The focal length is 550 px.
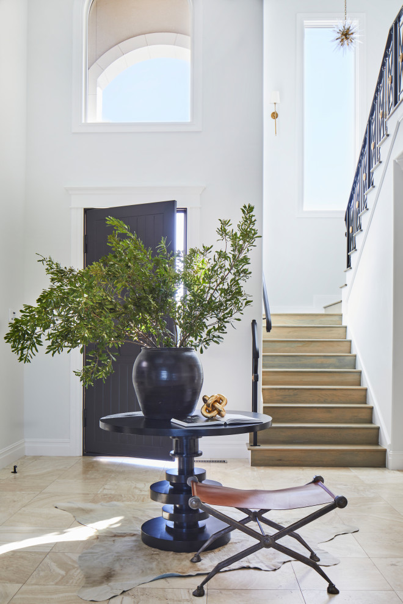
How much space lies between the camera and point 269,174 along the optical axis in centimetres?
806

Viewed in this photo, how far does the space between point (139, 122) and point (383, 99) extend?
2370 mm

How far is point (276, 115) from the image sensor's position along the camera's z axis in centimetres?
791

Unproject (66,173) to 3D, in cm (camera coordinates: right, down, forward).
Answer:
(-127, -122, 518)

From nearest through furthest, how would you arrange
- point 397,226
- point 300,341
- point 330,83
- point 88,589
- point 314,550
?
1. point 88,589
2. point 314,550
3. point 397,226
4. point 300,341
5. point 330,83

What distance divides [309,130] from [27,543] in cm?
691

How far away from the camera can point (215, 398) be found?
8.95 feet

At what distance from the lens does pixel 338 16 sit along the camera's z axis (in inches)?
314

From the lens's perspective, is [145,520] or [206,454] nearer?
[145,520]

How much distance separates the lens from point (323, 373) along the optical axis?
5.68 m

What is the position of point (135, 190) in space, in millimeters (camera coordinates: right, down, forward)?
(-619, -1042, 5121)

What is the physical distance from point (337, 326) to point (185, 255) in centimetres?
396

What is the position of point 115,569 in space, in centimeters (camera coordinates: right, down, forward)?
(-40, 125, 255)

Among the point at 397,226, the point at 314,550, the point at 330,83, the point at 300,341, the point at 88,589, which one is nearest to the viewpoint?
the point at 88,589

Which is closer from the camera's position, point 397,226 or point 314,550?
point 314,550

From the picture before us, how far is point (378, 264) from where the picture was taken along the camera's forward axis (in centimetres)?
526

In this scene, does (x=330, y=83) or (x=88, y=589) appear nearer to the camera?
(x=88, y=589)

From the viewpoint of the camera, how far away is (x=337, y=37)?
7246 millimetres

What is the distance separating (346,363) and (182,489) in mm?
3552

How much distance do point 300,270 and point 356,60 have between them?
3.17 m

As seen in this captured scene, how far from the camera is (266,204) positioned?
8078 mm

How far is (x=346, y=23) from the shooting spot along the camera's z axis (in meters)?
7.70

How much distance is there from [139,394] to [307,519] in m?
1.01
